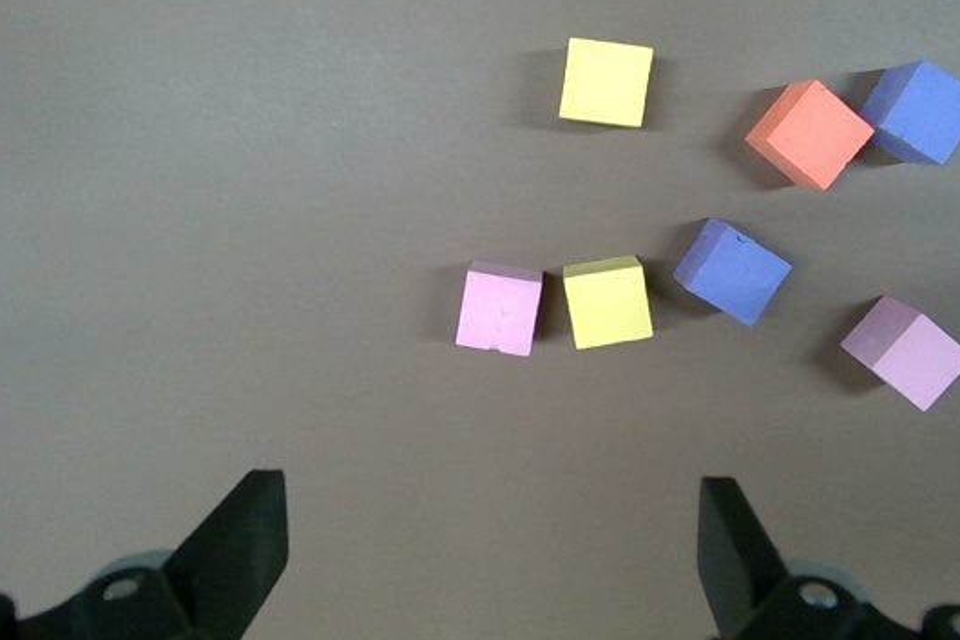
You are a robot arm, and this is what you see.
Prompt: left or right of the jaws: the yellow block seen at (607, 298)
Response: right

Prompt: Determine the axial distance between the fingertips and the pink block seen at (502, 294). In cm, please. Just the number.
Response: 39.8

